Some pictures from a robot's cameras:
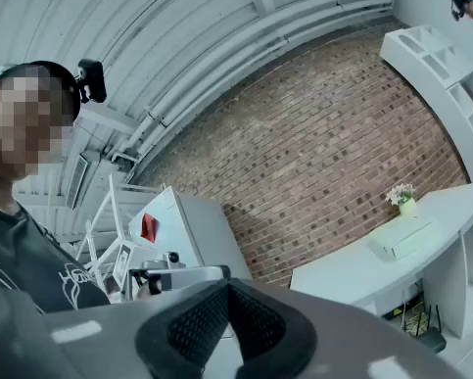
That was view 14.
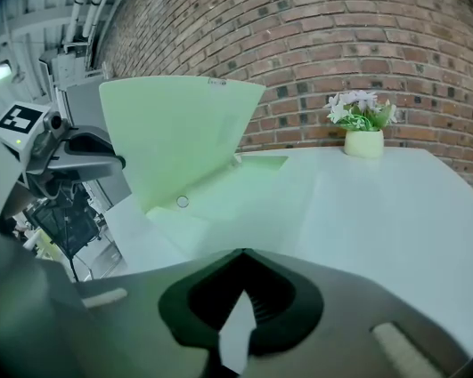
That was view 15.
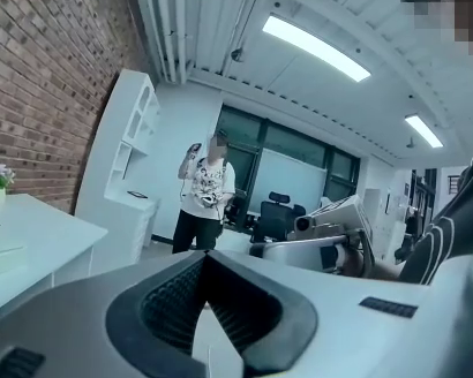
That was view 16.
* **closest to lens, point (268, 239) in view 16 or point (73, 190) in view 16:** point (73, 190) in view 16
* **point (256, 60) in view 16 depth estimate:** 205 cm
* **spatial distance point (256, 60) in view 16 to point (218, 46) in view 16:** 57 cm
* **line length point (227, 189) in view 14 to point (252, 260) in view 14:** 65 cm
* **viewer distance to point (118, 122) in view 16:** 118 cm
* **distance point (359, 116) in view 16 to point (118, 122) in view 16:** 374 cm
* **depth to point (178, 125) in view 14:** 168 cm
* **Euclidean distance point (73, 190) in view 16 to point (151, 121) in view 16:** 123 cm
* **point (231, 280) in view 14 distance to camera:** 10 cm
